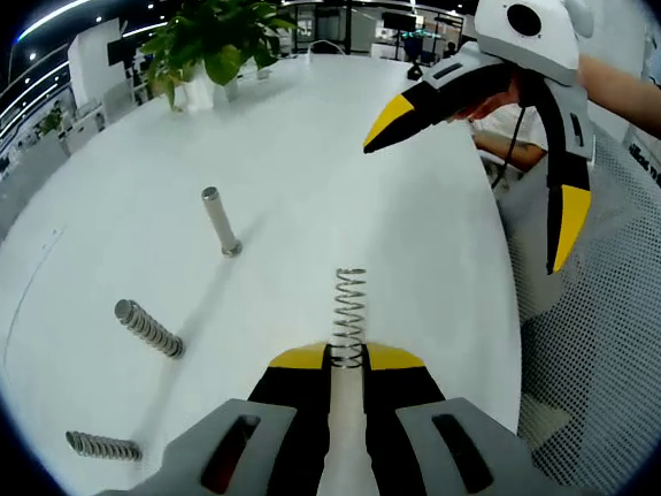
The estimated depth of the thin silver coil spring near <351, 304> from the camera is 15.9 centimeters.
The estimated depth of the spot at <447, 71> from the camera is 12.4 centimeters.
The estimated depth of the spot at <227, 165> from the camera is 27.3 centimeters.
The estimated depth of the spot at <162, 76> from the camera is 36.0 centimeters.
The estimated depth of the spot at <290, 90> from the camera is 51.2 centimeters.
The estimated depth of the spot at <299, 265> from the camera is 17.9 centimeters.
